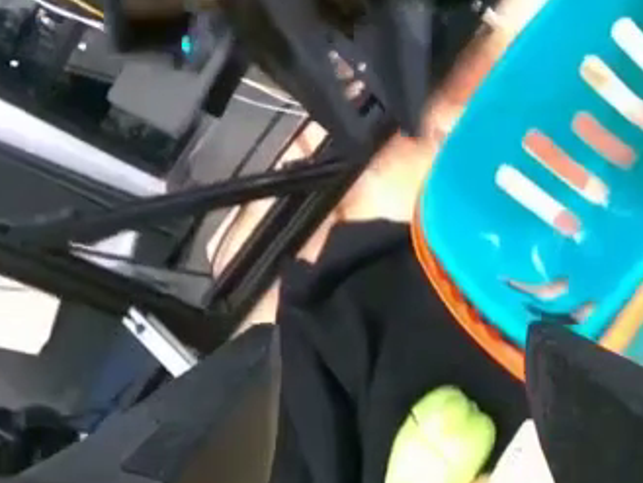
Q: What's the z-distance of the spot at (x=204, y=264) from the camera? (in centimeters) Answer in JSON.
A: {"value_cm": 79.3}
Q: Guess how far the spot at (x=548, y=75) is from the lens. (in centimeters) Answer in JSON.
A: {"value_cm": 35.6}
Q: Give me the range from the camera to the spot at (x=559, y=24). (in centimeters) Answer in JSON.
A: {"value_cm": 34.3}
Q: Is the gap between the camera and the spot at (x=212, y=415) smaller than 10 cm? Answer in JSON.
A: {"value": true}
